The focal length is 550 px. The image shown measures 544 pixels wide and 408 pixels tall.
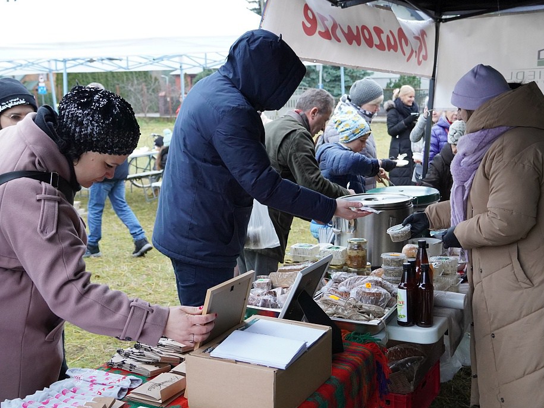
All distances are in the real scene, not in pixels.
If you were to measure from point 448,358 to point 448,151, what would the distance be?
6.14ft

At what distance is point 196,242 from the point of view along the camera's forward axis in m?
2.45

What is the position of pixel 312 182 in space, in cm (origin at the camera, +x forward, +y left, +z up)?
(357, -26, 14)

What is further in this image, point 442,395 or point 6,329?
point 442,395

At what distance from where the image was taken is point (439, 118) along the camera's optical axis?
22.9ft

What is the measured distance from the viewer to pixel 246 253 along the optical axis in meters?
3.73

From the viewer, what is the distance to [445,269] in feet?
8.91

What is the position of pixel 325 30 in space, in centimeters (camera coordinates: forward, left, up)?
(356, -34, 111)

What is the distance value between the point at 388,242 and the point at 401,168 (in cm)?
463

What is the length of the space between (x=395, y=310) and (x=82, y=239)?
1301 millimetres

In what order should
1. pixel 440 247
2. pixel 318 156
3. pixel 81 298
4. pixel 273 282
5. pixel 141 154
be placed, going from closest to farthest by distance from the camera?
pixel 81 298, pixel 273 282, pixel 440 247, pixel 318 156, pixel 141 154

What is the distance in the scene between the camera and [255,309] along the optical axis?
2.20 m

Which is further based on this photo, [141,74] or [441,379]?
[141,74]

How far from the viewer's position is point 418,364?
271 cm

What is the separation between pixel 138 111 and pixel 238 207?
20.8 m

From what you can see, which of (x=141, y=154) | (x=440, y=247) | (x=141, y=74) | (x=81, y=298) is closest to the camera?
(x=81, y=298)

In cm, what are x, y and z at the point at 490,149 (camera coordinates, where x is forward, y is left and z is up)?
(242, -95, 24)

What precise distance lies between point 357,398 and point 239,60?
146 cm

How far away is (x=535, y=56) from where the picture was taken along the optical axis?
4.48 meters

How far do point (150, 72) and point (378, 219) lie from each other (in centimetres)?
2142

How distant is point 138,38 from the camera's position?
822cm

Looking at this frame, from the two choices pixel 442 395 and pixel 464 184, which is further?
pixel 442 395

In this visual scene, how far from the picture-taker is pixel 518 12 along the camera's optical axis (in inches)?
177
